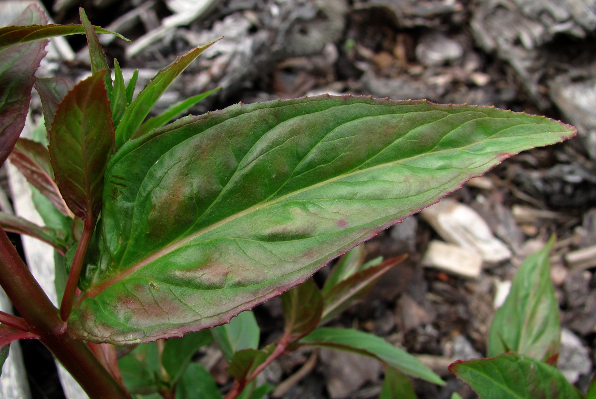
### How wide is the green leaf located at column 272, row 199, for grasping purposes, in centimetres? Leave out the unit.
4.6

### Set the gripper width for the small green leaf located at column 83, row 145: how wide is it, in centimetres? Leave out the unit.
1.5

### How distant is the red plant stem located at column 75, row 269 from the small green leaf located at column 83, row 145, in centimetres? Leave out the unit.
3.1

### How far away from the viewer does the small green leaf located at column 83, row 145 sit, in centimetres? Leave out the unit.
12.5

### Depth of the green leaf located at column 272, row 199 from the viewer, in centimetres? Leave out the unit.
13.5

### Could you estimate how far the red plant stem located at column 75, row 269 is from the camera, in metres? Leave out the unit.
0.133

